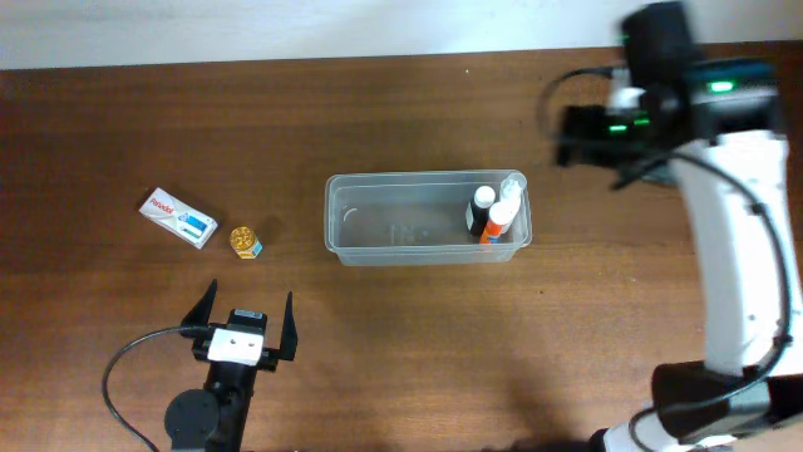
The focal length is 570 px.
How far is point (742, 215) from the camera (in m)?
0.423
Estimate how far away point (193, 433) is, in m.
0.587
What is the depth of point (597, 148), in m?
0.614
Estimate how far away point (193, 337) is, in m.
0.711
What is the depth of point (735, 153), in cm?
42.6
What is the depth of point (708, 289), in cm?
45.5
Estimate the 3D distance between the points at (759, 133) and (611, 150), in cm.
18.3
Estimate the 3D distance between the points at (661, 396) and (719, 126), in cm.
23.5
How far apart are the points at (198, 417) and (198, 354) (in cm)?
12.3
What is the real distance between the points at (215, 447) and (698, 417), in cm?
46.8
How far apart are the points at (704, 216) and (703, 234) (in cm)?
1.5
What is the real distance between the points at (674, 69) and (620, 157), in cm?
15.0
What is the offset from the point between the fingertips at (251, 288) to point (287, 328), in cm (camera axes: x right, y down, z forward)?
5.7, 4.6, -4.0
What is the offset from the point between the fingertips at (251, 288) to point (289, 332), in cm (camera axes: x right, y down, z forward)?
5.9, 5.0, -4.4
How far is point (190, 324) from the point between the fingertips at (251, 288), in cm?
9.7
